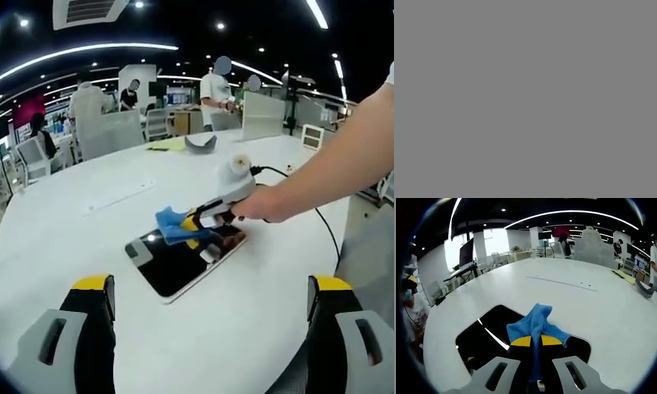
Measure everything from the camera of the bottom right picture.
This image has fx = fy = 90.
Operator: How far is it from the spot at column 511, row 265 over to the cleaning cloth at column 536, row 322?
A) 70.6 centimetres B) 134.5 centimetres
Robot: A
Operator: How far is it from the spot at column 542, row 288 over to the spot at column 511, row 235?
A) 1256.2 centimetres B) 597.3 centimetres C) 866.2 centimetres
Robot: B
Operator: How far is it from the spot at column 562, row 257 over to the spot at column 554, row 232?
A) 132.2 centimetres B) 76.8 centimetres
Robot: A
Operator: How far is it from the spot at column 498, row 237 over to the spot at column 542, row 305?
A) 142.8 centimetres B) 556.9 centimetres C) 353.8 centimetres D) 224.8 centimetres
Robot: B
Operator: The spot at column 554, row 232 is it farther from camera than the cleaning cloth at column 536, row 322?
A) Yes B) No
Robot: A
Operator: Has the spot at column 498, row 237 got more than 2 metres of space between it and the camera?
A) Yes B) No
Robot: A
